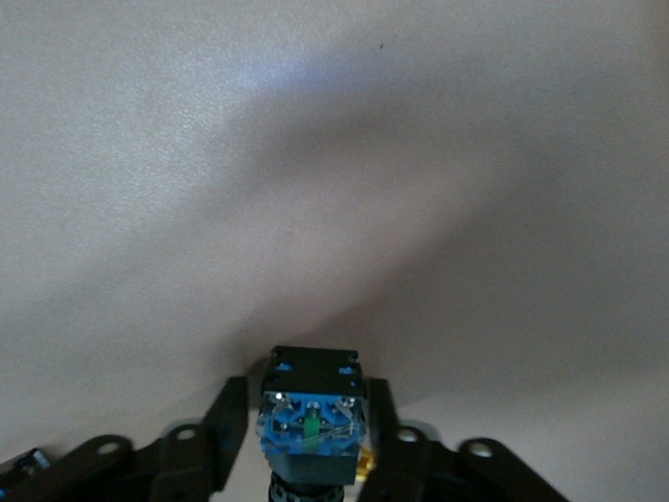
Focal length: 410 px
**So which is further, the surface at 74,289 or the surface at 414,482? Answer in a sentence.**
In terms of distance to the camera, between the surface at 74,289 and the surface at 414,482 the larger belongs to the surface at 74,289.

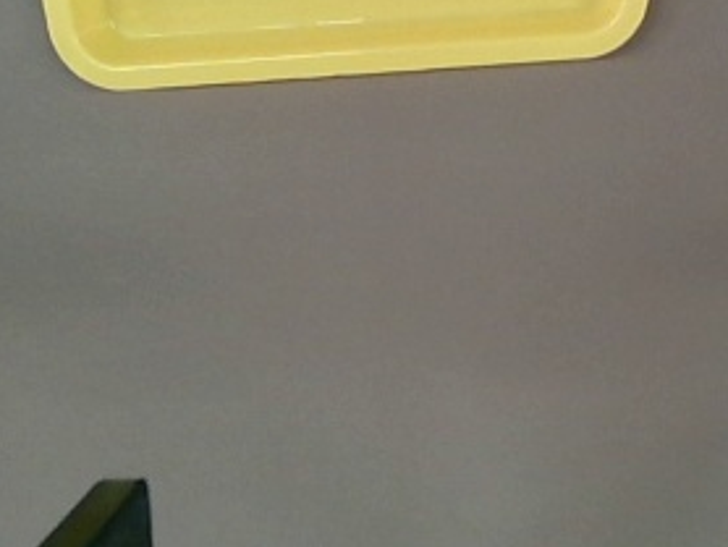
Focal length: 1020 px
**So which is further, the surface at 527,43 or the surface at 268,231? Answer in a sentence.**
In terms of distance to the camera, between the surface at 527,43 and the surface at 268,231 the larger belongs to the surface at 268,231.

